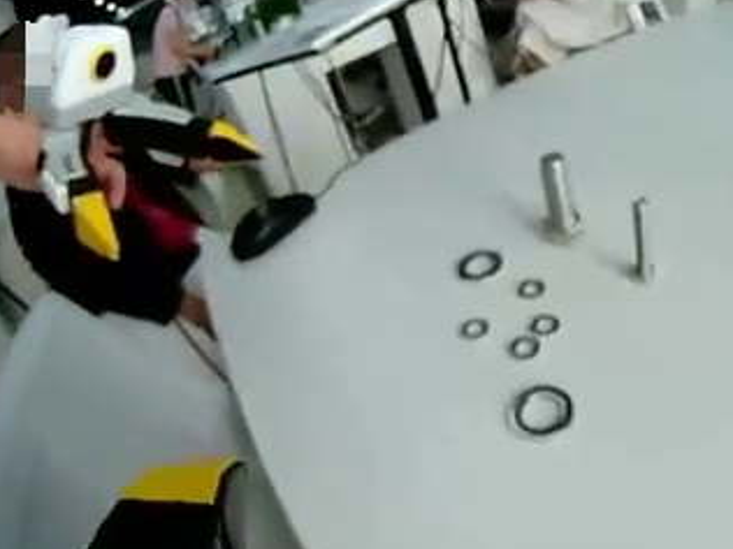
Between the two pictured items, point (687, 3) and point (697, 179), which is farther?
point (687, 3)

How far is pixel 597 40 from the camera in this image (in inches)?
67.92

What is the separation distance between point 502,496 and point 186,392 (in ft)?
0.81

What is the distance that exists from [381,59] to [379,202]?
2.24 meters

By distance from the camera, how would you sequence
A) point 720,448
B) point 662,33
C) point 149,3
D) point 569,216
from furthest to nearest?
point 149,3
point 662,33
point 569,216
point 720,448

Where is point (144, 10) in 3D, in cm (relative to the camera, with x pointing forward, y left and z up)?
(400.4, 232.8, 249.0)

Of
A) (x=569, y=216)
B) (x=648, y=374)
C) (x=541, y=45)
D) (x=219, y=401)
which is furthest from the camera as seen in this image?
(x=541, y=45)

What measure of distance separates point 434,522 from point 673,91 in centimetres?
54.4

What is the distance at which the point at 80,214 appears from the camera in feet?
0.89

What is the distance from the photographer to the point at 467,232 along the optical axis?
0.40 meters

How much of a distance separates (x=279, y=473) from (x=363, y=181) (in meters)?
0.36

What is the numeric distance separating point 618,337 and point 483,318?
0.09m

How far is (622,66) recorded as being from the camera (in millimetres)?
589

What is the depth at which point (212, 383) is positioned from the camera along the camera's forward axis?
37.3 centimetres

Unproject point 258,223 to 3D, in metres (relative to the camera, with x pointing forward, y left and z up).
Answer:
(0.522, 0.118, 0.053)

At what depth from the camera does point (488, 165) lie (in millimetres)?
481

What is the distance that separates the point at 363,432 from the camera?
28.6cm

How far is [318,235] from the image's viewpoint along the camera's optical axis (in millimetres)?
499

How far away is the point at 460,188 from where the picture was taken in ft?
1.53

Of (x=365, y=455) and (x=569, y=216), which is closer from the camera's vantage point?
(x=365, y=455)

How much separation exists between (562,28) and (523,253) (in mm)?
1865

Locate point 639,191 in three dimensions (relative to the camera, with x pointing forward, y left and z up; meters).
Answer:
(0.356, -0.222, 0.069)
